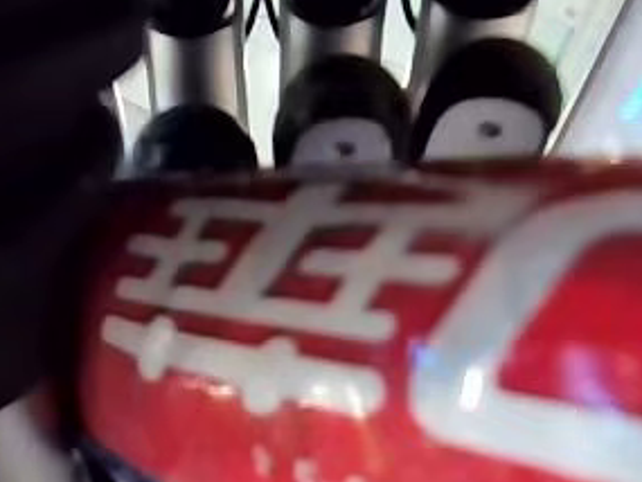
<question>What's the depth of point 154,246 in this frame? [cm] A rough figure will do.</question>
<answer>8 centimetres</answer>
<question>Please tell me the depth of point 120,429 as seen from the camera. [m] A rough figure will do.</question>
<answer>0.08 metres</answer>
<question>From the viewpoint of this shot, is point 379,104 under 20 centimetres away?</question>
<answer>yes</answer>
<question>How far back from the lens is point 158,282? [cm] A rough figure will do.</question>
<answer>7 centimetres</answer>
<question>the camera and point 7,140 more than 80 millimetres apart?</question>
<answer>no</answer>
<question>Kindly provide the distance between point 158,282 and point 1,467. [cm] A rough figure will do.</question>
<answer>3 centimetres</answer>
